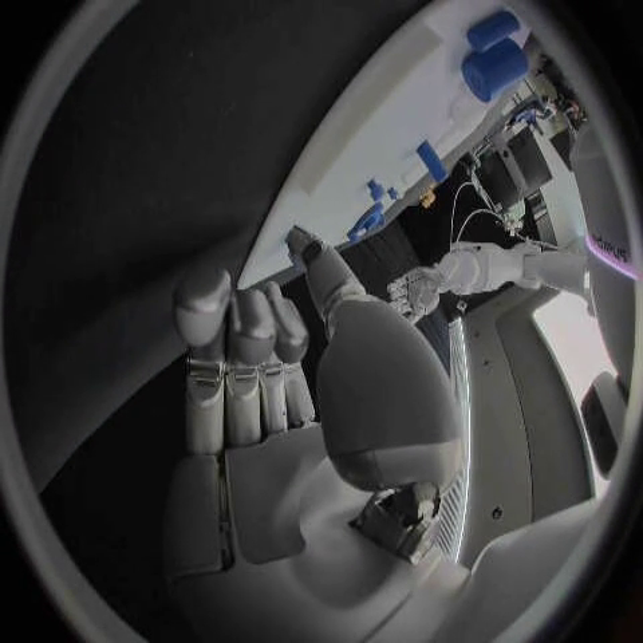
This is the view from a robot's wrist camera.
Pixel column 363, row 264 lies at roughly four feet from the camera.
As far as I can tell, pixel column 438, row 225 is seven feet from the camera.
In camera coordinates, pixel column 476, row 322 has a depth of seven feet.
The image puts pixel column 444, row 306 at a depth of nine feet.
